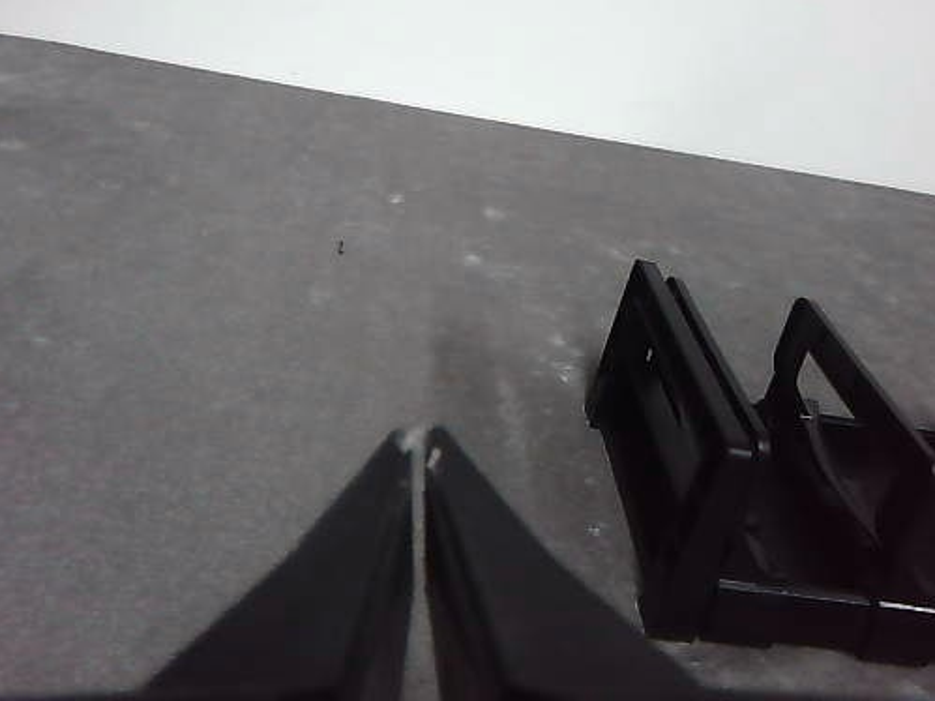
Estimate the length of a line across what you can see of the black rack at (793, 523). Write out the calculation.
Actual span ≈ 12.2 cm
Opposite edges: (783, 642), (818, 309)
Apparent span = √((818 - 783)² + (642 - 309)²) = 335 px
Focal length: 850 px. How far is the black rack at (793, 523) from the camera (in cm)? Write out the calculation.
Distance from the camera = focal length × actual span / apparent span = 850 × 12.2 / 335 = 31.0 cm
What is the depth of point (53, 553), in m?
0.264
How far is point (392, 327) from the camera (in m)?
0.411
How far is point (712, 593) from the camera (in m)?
0.269
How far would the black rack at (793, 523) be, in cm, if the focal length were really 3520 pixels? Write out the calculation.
Distance from the camera = focal length × actual span / apparent span = 3520 × 12.2 / 335 = 128.2 cm
